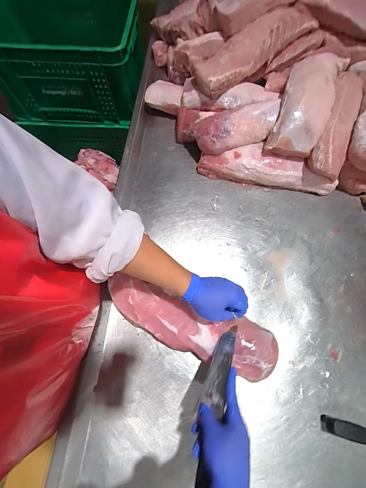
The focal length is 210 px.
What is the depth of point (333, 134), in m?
0.574
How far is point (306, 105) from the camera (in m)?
0.558
